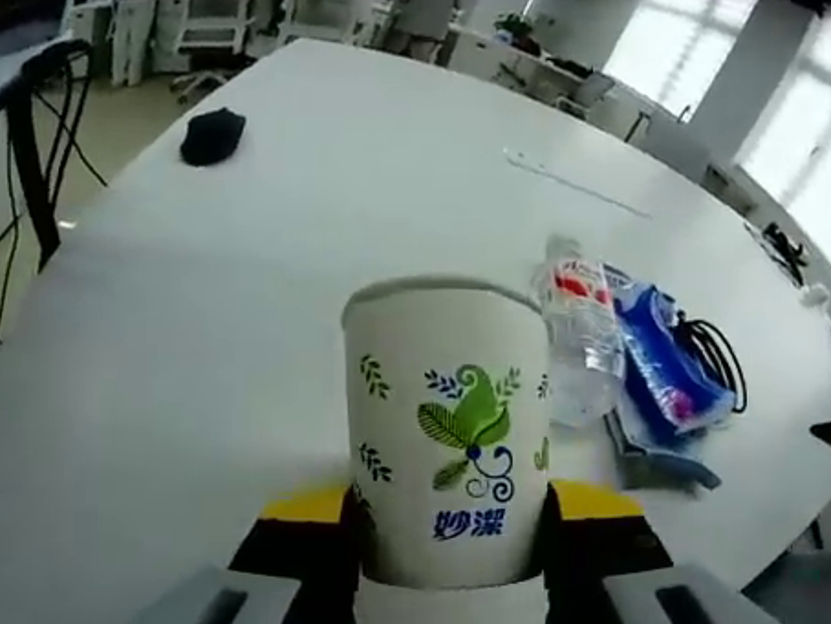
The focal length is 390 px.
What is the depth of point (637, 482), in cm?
22.8
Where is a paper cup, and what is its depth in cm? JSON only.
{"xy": [445, 352], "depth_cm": 9.4}
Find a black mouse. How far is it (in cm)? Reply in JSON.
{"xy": [213, 132], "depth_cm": 28.6}
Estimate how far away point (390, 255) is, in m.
0.296
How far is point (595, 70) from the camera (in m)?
2.726
